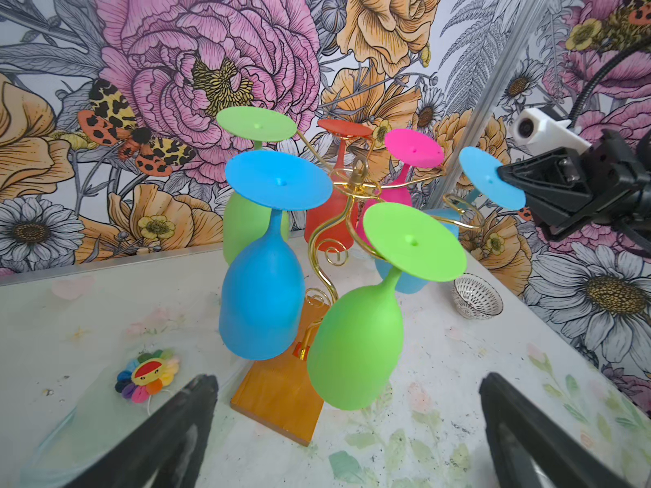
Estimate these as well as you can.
- Exercise: find the lateral displacement from the fingertips to the rainbow plush flower at column 148, row 373. Tell me briefly.
- Something like 0.270 m left.
- How far ahead of your fingertips is the rainbow plush flower at column 148, row 373, counting only the way the gripper faces? Tell me briefly.
- About 0.199 m along the axis.
